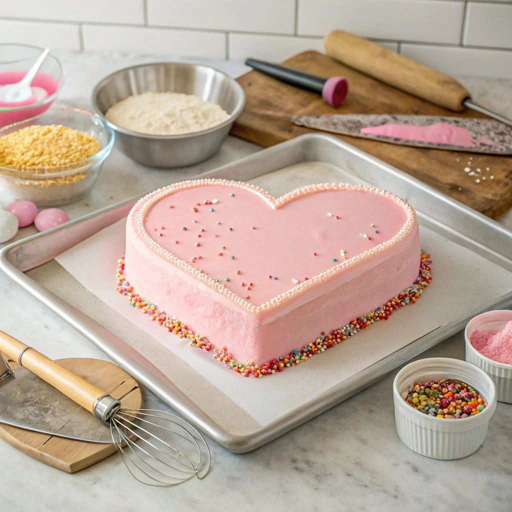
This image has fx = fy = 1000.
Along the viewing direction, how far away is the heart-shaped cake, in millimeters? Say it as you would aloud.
eight hundred four millimetres

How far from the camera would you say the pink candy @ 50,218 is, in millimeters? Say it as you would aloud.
nine hundred eight millimetres

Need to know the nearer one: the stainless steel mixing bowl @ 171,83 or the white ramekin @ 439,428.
the white ramekin

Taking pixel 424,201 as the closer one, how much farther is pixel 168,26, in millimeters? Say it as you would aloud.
two hundred seventy-two millimetres

